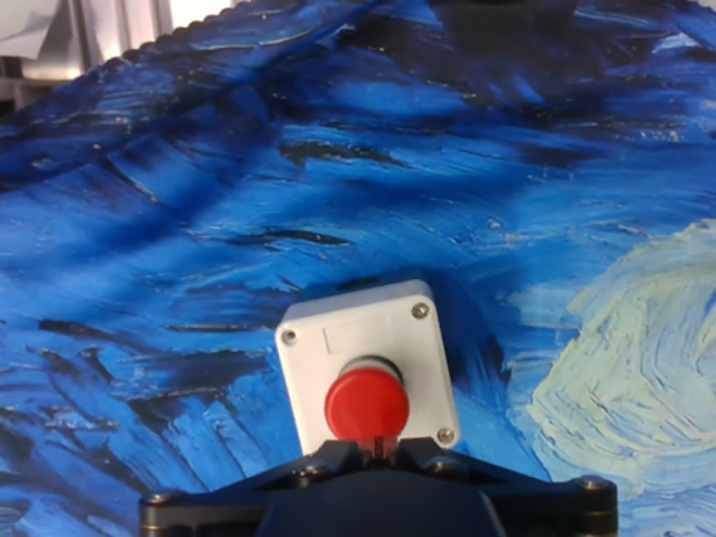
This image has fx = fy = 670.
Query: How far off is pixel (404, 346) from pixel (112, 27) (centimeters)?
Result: About 20.9 centimeters.
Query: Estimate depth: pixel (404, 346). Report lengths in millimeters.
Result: The depth is 288 millimeters.
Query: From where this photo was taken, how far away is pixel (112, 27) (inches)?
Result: It's roughly 13.1 inches from the lens.
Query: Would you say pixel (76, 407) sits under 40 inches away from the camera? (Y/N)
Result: Y
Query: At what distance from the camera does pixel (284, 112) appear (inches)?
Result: I'd estimate 13.1 inches.
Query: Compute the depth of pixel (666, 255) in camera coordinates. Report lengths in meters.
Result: Roughly 0.334 meters.
